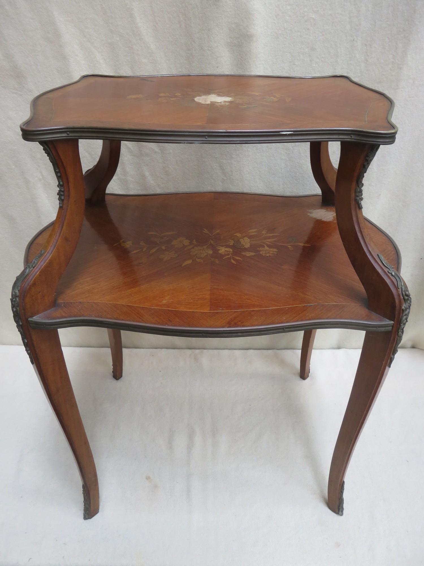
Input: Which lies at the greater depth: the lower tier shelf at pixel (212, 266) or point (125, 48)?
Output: Point (125, 48).
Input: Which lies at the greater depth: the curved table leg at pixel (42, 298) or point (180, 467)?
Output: Point (180, 467).
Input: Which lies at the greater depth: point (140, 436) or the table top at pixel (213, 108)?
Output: Point (140, 436).
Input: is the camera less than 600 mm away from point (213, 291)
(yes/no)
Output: No.
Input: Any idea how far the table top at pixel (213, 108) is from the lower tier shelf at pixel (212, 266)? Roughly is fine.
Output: 30 cm.
